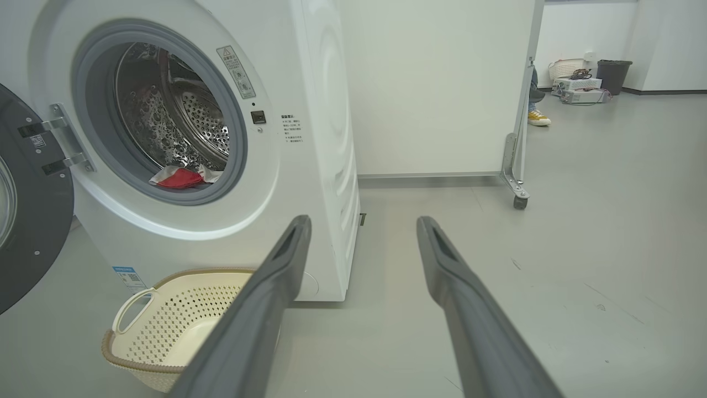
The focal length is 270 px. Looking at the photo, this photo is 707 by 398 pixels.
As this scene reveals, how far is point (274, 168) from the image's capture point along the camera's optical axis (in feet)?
1.671

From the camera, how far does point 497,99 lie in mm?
969

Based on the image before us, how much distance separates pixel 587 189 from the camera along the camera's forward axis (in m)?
1.022

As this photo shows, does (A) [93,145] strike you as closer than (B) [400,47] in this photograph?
Yes

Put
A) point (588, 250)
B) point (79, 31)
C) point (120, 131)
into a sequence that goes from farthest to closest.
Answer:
point (588, 250), point (120, 131), point (79, 31)

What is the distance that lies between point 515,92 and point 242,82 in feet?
3.126

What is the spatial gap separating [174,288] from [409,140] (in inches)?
35.86

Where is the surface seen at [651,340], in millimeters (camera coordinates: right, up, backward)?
(599, -241, -503)

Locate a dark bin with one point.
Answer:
(611, 74)

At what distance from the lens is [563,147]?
143.9 cm

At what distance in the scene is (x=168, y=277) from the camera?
24.35 inches

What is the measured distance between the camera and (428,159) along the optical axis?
1093mm

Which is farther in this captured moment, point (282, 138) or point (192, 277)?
point (192, 277)

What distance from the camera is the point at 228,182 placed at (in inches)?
21.02

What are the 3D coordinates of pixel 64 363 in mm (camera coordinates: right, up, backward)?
(-699, -348, -612)

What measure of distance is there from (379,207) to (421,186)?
25.3 centimetres

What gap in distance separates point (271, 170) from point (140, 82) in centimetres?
37.8

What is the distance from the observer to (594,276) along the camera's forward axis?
26.15 inches
